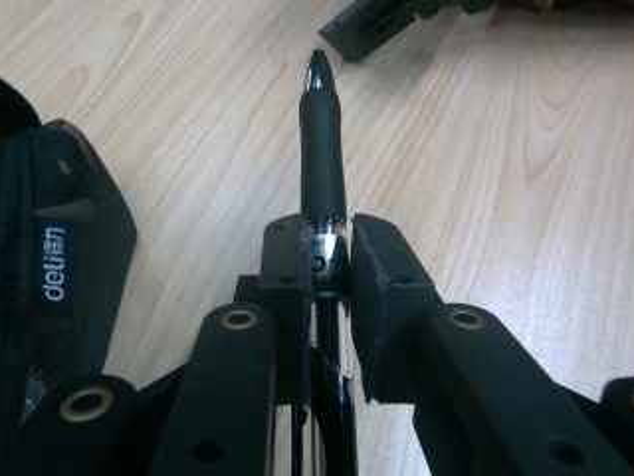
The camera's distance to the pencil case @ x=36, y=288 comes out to 88 mm.
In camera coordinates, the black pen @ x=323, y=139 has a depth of 112 mm.
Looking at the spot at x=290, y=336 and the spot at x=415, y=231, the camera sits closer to the spot at x=290, y=336.
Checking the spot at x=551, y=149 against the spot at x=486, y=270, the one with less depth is the spot at x=486, y=270.
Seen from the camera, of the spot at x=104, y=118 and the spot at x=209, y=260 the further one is the spot at x=104, y=118.
